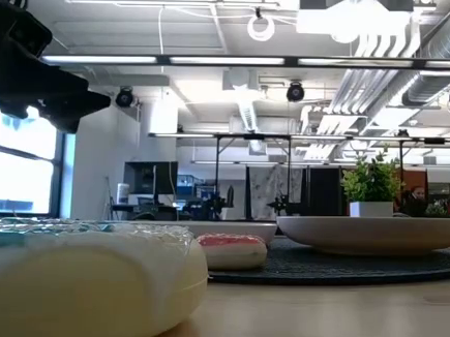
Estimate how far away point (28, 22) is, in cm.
36.5
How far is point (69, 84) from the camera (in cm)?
33.1
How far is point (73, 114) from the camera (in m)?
0.39
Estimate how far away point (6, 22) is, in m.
0.34
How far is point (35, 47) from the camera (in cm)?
38.7
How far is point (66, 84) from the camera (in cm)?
33.0
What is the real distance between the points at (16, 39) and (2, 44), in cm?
6.3
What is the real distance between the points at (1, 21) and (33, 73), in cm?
7.8
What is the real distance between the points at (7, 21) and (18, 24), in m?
0.01
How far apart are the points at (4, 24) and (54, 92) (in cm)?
9.6
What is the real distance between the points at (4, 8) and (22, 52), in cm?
6.7
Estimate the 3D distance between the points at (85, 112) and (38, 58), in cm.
9.8
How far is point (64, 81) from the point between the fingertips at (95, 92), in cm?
3.2
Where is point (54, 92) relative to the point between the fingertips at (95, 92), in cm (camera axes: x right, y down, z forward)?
-2.6, 0.8, -2.8
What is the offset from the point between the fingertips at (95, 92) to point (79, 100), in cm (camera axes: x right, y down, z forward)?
-3.2, 0.3, 2.4
